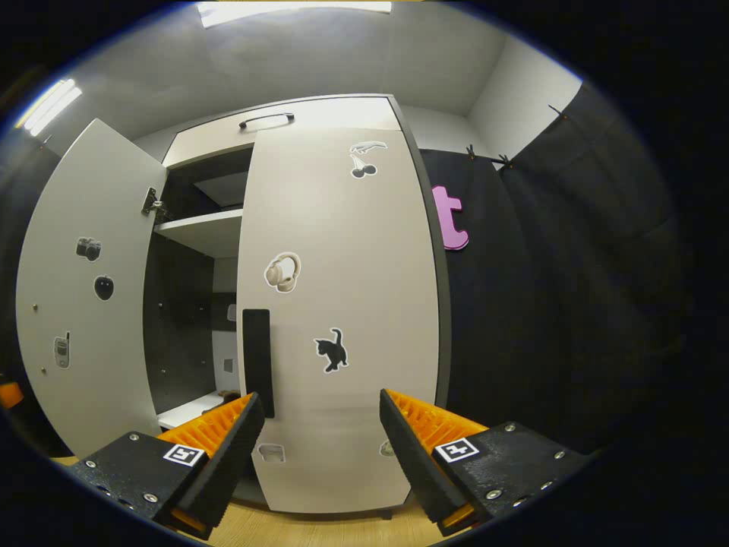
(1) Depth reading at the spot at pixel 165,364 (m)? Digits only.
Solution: 0.330
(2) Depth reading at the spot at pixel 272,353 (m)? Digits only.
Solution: 0.264
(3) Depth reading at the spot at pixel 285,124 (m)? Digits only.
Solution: 0.358
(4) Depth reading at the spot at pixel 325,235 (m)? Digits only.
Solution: 0.301
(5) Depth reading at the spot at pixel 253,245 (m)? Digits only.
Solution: 0.296
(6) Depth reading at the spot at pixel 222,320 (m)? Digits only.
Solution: 0.534
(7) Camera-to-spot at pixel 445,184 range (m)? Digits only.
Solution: 0.895
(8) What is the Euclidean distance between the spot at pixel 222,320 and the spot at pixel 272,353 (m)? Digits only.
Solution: 0.371
